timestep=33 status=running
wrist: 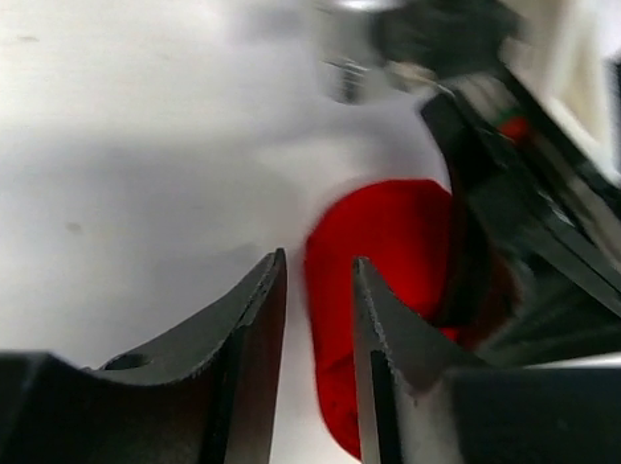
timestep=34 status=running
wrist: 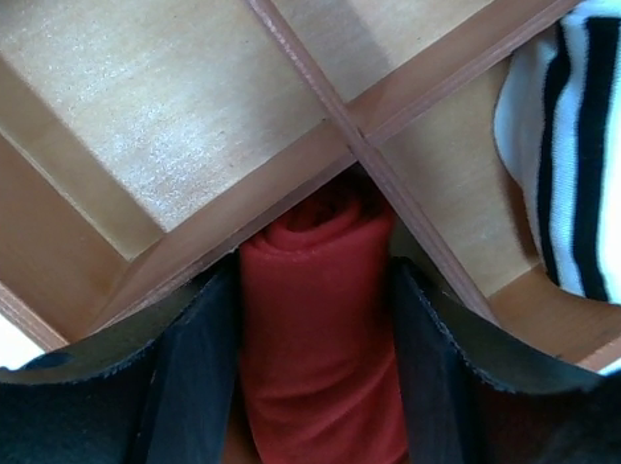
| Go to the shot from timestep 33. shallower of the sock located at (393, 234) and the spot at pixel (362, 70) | the spot at pixel (362, 70) |
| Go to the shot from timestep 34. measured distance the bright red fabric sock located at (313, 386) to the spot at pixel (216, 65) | 92 millimetres |
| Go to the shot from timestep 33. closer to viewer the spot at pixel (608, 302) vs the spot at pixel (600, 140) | the spot at pixel (600, 140) |
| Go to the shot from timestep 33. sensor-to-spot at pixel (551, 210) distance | 111 millimetres |
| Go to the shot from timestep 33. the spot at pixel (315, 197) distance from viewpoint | 190 millimetres |
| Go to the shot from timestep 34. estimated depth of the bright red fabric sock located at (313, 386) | 137 millimetres |
